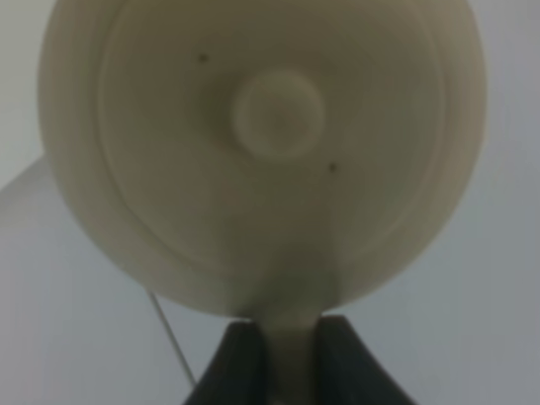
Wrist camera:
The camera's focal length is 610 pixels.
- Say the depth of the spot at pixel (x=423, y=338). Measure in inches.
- 13.7 in
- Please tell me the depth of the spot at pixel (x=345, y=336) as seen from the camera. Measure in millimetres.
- 108 mm
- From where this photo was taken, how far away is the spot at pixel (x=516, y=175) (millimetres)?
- 305 mm
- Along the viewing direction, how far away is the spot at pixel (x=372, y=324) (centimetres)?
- 36.0 cm
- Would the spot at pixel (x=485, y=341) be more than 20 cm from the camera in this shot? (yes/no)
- Yes
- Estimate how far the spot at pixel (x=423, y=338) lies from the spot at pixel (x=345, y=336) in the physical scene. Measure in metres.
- 0.257 m
